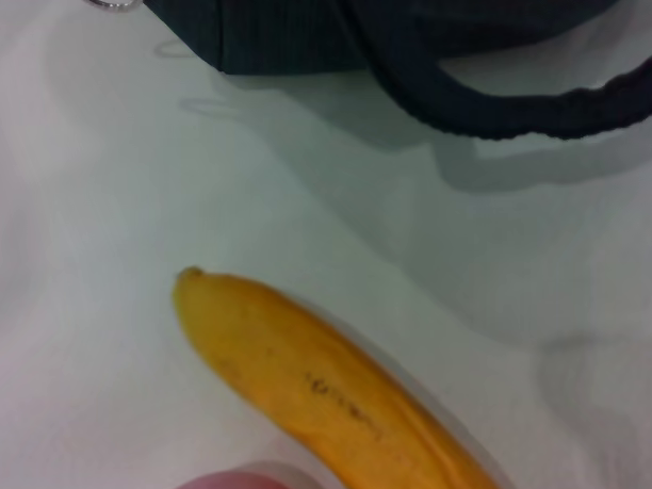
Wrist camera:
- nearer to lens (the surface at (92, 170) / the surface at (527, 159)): the surface at (527, 159)
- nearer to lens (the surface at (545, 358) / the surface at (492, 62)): the surface at (545, 358)
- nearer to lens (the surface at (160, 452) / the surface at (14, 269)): the surface at (160, 452)
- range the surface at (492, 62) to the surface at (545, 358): 13 cm
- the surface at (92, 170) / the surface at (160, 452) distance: 14 cm
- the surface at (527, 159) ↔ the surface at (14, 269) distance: 22 cm
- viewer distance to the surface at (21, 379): 26 cm
